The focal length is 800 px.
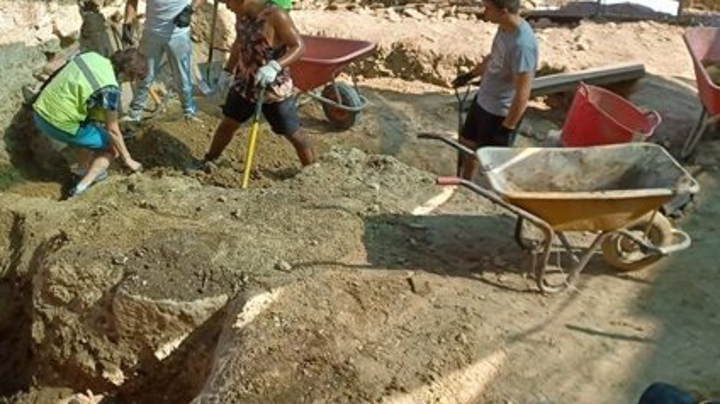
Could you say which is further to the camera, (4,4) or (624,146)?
(4,4)

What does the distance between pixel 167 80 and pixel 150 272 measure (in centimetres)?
326

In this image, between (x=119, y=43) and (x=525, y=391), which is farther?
(x=119, y=43)

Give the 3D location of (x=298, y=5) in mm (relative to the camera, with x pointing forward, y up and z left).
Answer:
(9744, 2427, 768)

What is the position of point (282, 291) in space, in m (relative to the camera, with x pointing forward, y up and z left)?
(4.17, -0.46, 0.40)

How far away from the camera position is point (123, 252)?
4550 millimetres

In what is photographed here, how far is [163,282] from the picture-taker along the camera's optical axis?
14.4 ft

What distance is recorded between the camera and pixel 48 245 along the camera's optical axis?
4742 mm

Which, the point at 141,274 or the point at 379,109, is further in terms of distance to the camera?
the point at 379,109

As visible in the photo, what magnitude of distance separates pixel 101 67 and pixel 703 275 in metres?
3.93

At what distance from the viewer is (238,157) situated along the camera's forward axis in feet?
20.5

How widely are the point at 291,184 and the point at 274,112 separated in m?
0.51

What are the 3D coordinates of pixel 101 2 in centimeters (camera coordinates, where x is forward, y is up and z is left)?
(672, 172, 223)

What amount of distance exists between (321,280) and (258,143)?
7.58 feet

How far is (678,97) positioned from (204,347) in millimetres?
5070

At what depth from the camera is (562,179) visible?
4.80 meters

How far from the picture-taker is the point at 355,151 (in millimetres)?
5866

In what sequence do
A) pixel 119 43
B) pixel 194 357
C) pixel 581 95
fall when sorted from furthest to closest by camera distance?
pixel 119 43 > pixel 581 95 > pixel 194 357

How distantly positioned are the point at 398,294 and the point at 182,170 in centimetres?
248

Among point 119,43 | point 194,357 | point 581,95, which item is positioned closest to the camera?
point 194,357

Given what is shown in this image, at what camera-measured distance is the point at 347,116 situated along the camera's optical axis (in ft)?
22.8

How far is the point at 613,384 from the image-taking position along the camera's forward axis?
376 cm

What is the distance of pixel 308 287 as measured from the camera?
13.7 feet
